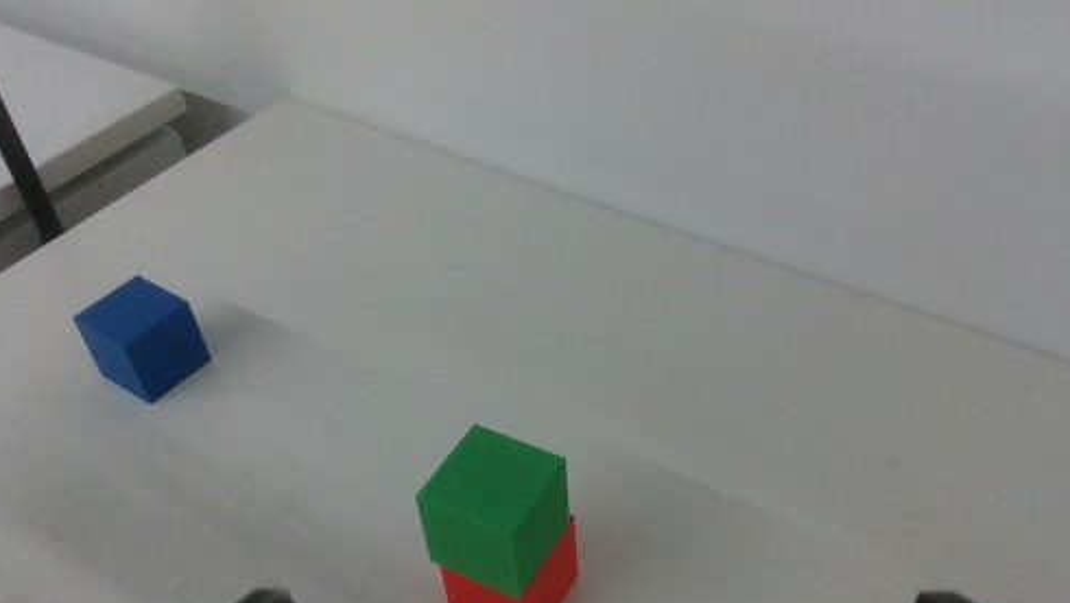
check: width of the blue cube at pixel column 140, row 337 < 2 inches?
No.

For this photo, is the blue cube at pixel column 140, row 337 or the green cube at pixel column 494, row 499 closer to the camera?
The green cube.

